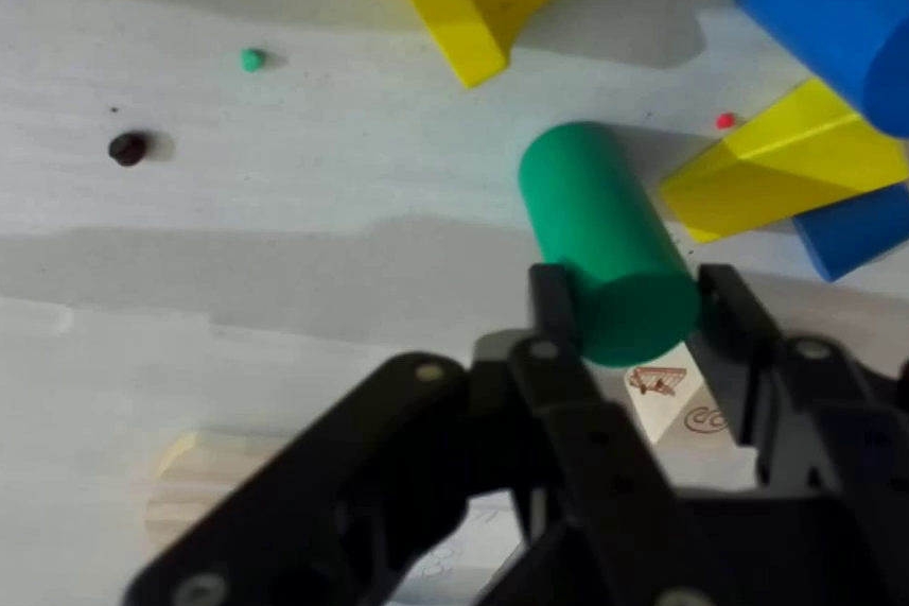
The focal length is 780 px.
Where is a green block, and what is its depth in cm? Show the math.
Location: (595, 205)
Opposite edges: (556, 264), (659, 218)
Size in pixels = sqrt((659 - 556)**2 + (264 - 218)**2) = 113 px
Real size ~ 2.5 cm
Depth = focal length * real size / size in pixels = 780 * 2.5 / 113 = 17.3 cm
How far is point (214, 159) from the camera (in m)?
0.189
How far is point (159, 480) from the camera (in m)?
0.248
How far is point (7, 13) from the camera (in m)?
0.161
